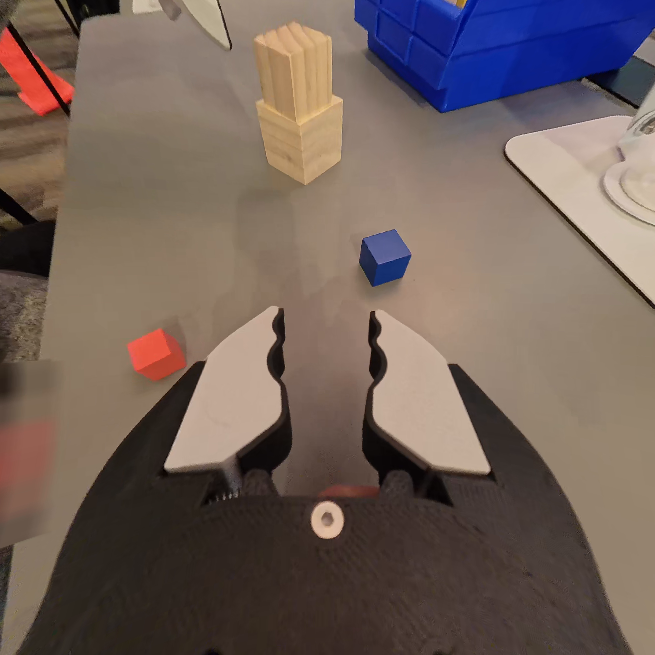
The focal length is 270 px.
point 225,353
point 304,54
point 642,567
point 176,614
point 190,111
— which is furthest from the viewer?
point 190,111

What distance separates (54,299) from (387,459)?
25.4 cm

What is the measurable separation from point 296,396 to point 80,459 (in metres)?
0.122

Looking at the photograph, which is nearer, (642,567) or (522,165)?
(642,567)

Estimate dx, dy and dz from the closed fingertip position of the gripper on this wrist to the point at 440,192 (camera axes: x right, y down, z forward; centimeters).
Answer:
(10.1, -11.4, 10.2)

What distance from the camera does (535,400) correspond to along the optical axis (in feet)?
0.535

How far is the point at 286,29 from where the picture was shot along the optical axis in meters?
0.192

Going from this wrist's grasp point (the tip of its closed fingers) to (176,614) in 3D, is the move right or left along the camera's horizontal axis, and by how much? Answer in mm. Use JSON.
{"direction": "left", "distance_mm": 22}

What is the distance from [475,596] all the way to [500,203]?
0.912ft

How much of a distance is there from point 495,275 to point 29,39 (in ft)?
13.243

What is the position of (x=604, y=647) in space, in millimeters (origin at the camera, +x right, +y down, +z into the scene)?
(41, 47, 40)

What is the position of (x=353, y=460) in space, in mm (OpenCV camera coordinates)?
(14, 72, 150)

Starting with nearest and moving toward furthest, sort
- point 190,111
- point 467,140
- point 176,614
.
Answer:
point 176,614, point 467,140, point 190,111

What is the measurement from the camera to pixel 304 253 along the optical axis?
21.7cm

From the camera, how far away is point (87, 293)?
0.657 feet

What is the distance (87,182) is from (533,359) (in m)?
0.397

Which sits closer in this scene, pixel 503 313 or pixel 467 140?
pixel 503 313

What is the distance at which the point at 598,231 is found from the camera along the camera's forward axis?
0.217 meters

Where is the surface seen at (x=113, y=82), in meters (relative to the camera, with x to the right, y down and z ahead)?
(-0.266, -0.305, 0.342)

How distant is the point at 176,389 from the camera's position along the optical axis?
0.268ft

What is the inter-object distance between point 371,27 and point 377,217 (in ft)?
0.938

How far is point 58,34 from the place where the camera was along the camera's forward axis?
2.300 m

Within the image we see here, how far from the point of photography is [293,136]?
0.220m

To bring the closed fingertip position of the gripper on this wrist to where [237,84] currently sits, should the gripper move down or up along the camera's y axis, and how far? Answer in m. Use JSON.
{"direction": "up", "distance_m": 0.291}

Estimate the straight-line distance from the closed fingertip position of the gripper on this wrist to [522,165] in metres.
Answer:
0.257

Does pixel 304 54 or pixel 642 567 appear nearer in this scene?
pixel 642 567

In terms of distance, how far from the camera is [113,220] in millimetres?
234
